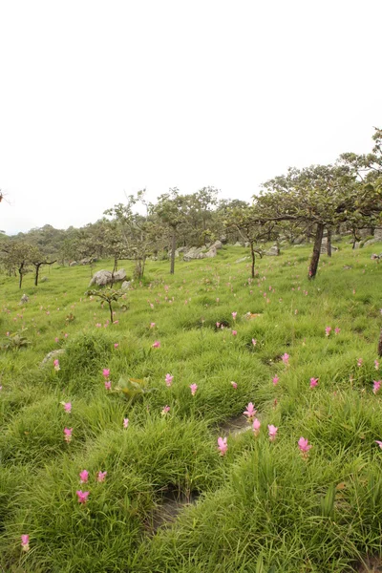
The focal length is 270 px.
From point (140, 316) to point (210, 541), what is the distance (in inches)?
303

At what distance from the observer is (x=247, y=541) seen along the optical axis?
2.02 metres

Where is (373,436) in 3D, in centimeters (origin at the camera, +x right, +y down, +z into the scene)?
(183, 150, 271)

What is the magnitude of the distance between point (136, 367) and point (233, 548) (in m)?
3.44

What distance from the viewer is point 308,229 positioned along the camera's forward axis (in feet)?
42.0

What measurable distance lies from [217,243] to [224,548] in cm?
4773

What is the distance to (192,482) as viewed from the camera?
2691 mm

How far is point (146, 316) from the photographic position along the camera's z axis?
9375mm

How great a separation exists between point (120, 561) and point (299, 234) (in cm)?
1317

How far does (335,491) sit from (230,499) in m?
0.83

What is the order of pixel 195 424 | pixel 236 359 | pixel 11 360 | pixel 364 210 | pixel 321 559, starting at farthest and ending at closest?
pixel 364 210 > pixel 11 360 > pixel 236 359 > pixel 195 424 > pixel 321 559

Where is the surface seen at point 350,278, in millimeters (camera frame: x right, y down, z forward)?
(6330, -321, 10727)

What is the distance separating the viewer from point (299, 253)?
27422mm

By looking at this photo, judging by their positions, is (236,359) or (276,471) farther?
(236,359)

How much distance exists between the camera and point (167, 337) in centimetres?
702

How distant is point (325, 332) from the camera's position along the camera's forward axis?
241 inches

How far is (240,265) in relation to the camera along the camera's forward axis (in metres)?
23.2

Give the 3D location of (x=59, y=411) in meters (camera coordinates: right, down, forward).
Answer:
(-1.84, 1.75, 3.80)

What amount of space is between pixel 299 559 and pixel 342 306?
7276 mm

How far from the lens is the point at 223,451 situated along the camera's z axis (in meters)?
2.70

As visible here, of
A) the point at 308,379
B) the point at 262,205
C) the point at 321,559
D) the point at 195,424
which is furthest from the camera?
the point at 262,205

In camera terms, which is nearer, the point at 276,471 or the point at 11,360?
the point at 276,471

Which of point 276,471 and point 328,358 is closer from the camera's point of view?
point 276,471
